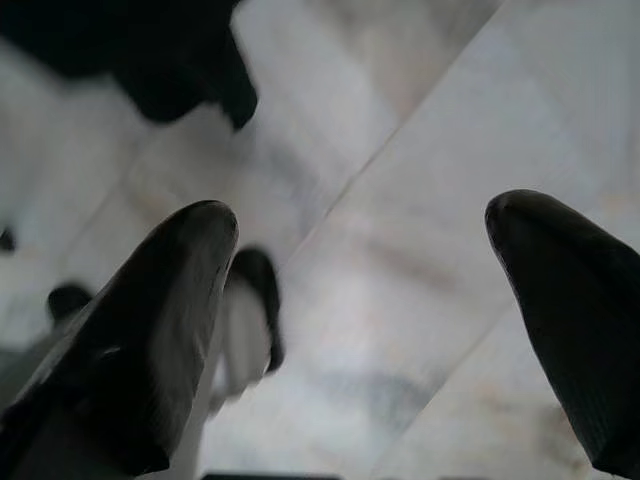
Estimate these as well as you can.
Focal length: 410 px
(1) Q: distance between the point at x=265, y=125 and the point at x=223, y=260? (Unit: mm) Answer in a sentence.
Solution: As the crow flies, the point at x=265, y=125 to the point at x=223, y=260 is 543 mm.
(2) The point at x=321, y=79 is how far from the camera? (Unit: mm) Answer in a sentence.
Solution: The point at x=321, y=79 sits 610 mm from the camera.
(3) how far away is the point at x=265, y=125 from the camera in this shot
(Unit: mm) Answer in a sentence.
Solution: The point at x=265, y=125 appears at a camera distance of 608 mm.
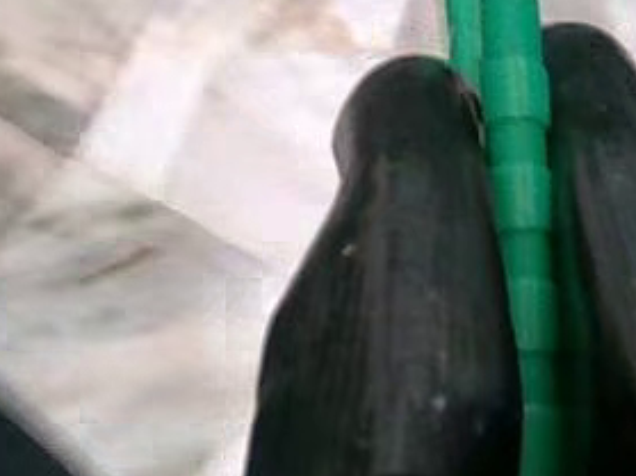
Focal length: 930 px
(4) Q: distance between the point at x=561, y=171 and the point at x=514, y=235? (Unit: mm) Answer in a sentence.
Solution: As the crow flies, the point at x=561, y=171 to the point at x=514, y=235 is 7 mm.
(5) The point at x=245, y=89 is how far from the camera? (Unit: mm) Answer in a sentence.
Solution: The point at x=245, y=89 sits 1057 mm from the camera.
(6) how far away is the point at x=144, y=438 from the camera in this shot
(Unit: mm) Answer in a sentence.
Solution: The point at x=144, y=438 appears at a camera distance of 834 mm.
